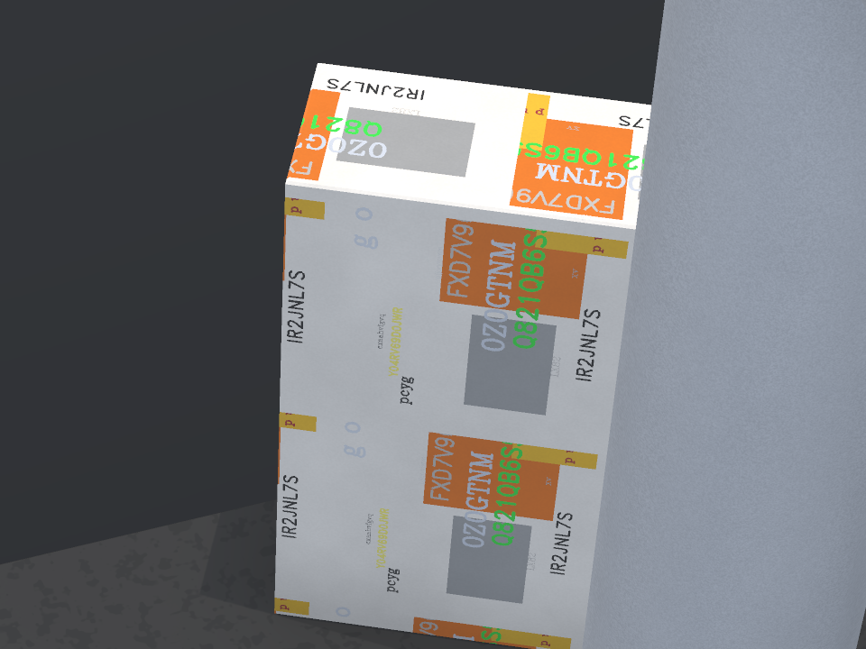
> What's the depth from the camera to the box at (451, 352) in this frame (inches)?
32.8
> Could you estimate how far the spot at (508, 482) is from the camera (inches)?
34.2
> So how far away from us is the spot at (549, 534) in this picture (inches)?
34.8
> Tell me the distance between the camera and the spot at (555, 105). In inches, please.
32.6
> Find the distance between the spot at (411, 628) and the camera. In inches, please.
36.4
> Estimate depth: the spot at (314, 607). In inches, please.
36.4
